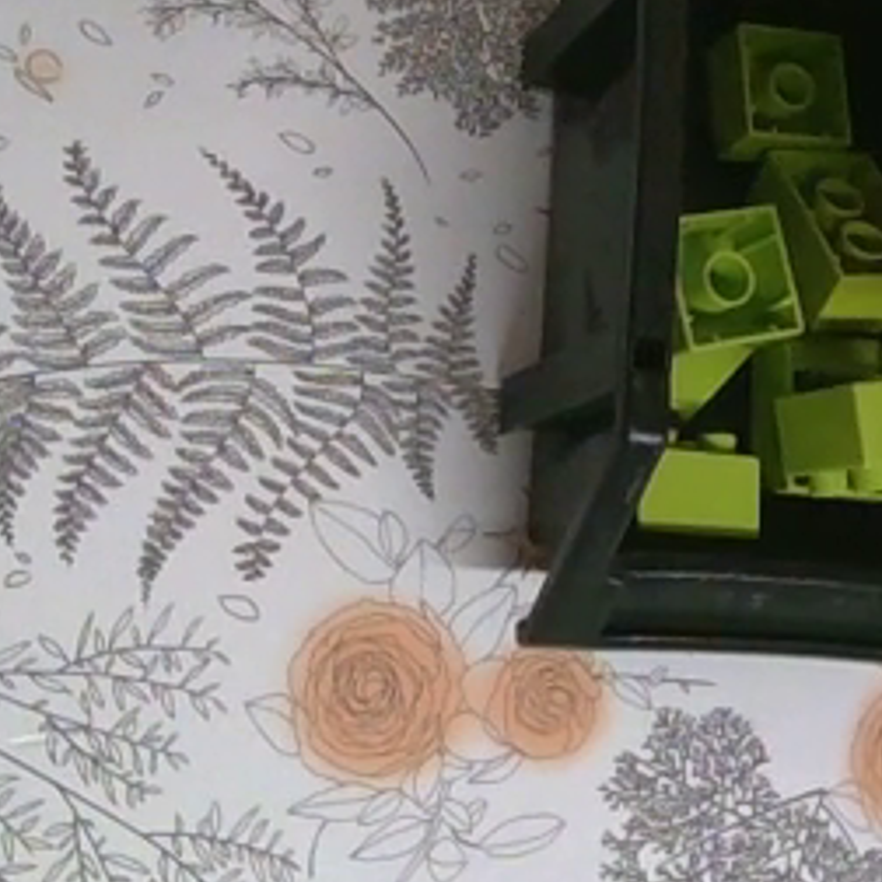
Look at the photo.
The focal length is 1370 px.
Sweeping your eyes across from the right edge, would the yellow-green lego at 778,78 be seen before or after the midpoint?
Before
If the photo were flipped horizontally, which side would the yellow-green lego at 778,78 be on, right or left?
Left
